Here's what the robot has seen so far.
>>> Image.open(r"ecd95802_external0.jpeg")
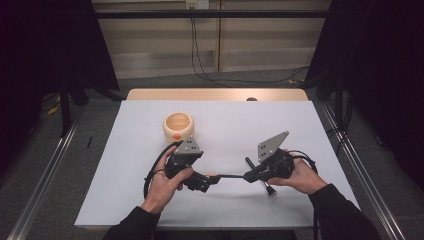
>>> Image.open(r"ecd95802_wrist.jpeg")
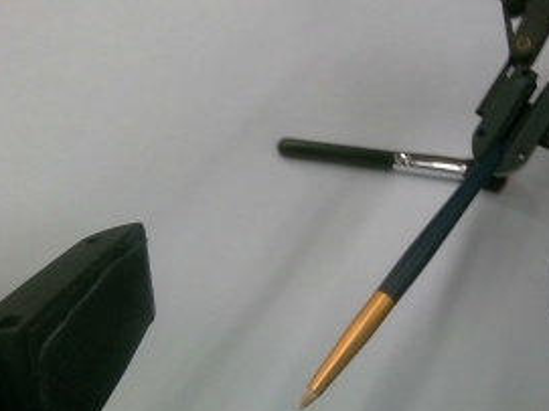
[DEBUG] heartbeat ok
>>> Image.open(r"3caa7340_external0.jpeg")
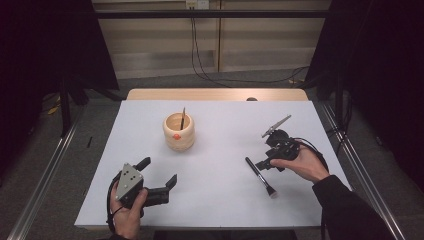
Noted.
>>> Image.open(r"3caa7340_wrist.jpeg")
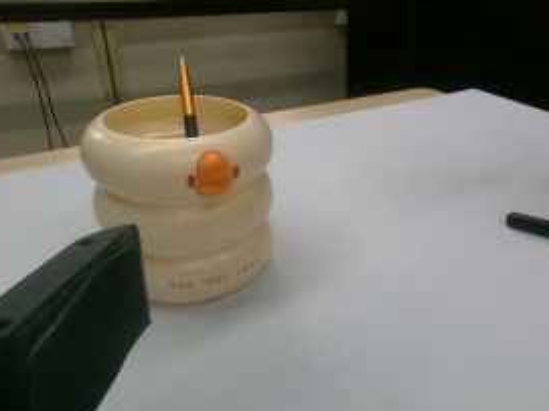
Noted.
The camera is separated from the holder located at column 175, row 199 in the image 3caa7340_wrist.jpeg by 22 centimetres.
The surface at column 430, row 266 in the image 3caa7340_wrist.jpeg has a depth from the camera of 29 centimetres.
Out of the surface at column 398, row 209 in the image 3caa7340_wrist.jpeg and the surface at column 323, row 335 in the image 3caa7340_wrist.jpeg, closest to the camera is the surface at column 323, row 335 in the image 3caa7340_wrist.jpeg.
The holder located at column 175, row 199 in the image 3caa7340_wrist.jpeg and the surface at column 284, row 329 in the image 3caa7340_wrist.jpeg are 9 centimetres apart.
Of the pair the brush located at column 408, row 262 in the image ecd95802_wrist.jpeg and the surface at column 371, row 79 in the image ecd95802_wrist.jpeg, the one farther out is the surface at column 371, row 79 in the image ecd95802_wrist.jpeg.
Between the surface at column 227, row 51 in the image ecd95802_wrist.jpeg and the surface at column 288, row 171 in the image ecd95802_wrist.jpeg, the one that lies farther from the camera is the surface at column 227, row 51 in the image ecd95802_wrist.jpeg.
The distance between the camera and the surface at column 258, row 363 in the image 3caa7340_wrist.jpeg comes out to 22 centimetres.
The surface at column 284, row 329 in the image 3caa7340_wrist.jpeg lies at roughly 24 centimetres from the camera.
